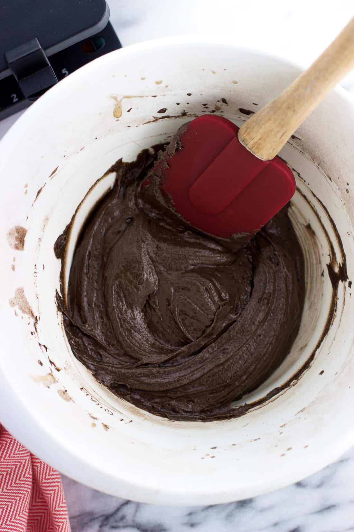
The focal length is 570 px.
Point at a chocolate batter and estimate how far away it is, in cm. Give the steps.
Location: (178, 301)
Endpoints: (67, 227), (271, 372)
Apparent span = sqrt((271 - 67)^2 + (372 - 227)^2) = 250 px
True span: about 16.4 cm
Depth = focal length * true span / apparent span = 570 * 16.4 / 250 = 37.4 cm
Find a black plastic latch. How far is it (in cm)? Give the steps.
Location: (31, 68)
Endpoints: (21, 44), (41, 94)
Apparent span = sqrt((41 - 21)^2 + (94 - 44)^2) = 54 px
True span: about 3.0 cm
Depth = focal length * true span / apparent span = 570 * 3.0 / 54 = 31.7 cm
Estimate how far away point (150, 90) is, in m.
0.309
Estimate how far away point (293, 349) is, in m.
0.370
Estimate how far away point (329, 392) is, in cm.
31.2
